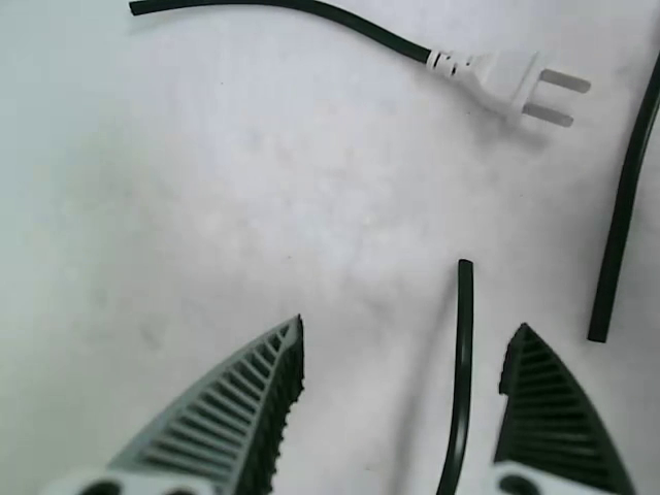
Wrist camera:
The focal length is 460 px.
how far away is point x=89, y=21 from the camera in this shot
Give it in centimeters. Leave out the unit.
21.1
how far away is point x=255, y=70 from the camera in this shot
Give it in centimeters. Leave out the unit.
19.0
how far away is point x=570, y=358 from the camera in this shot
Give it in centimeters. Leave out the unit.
15.0
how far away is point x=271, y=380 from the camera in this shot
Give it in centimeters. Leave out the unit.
10.0
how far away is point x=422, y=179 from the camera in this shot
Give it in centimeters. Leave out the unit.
16.9
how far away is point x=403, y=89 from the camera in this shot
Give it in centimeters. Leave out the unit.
17.6
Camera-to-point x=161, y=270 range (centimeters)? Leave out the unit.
18.4
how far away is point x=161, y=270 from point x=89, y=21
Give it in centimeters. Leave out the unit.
12.2
